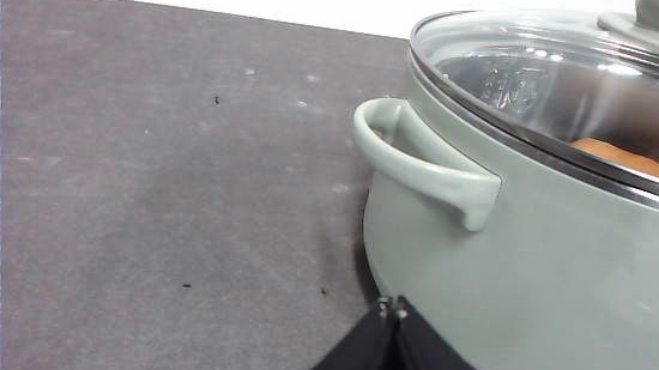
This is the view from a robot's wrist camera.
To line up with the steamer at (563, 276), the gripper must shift right.
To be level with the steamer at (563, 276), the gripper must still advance 5.1 centimeters.
